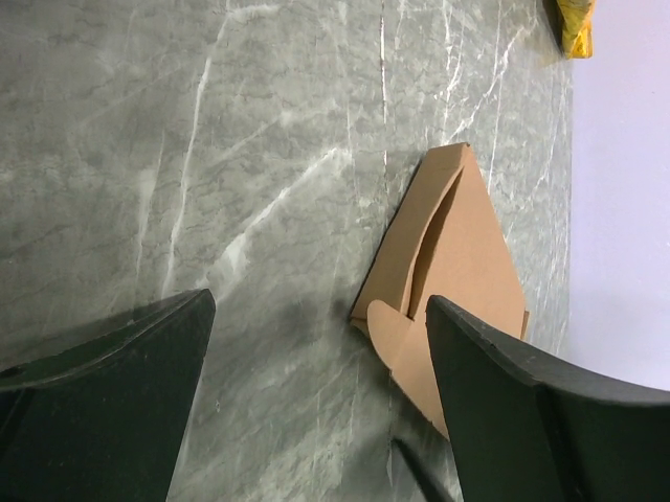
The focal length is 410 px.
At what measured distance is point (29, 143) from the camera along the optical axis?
11.0 centimetres

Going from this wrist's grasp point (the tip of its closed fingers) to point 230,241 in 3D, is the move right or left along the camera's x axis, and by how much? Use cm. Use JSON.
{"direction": "left", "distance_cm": 3.5}

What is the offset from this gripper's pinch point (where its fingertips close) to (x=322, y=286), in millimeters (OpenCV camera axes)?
(1, -1, 56)

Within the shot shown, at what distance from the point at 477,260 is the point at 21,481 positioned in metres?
0.27

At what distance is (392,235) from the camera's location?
240mm

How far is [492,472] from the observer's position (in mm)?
86

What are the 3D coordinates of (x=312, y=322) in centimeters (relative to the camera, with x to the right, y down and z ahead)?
(-1.0, 3.4, 20.0)

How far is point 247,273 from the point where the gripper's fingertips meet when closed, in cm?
3.7

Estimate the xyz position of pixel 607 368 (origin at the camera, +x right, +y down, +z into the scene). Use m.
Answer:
(0.497, 0.209, 0.735)

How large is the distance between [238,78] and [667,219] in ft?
2.50

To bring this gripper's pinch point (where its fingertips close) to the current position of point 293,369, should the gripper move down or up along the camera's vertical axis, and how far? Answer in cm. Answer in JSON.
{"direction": "down", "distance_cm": 3.7}

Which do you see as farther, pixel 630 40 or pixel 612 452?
pixel 630 40

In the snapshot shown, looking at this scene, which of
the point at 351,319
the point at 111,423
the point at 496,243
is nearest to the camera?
the point at 111,423

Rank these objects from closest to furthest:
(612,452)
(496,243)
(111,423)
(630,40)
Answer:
(612,452)
(111,423)
(496,243)
(630,40)

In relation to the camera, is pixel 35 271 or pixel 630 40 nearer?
pixel 35 271

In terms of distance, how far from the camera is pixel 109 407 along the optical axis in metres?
0.08

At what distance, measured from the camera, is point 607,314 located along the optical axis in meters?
0.72

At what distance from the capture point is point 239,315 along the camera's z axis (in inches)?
6.55

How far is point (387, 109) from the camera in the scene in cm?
24.6

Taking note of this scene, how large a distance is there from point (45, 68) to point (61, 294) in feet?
0.21

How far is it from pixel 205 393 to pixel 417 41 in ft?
0.82

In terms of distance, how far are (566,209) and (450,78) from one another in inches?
18.63

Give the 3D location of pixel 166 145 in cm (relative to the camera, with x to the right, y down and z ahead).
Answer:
(-5.7, -3.7, 14.0)

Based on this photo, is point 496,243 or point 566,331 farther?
point 566,331

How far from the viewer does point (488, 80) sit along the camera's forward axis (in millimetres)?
375

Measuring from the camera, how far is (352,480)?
0.758 feet

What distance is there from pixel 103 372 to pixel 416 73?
10.19 inches
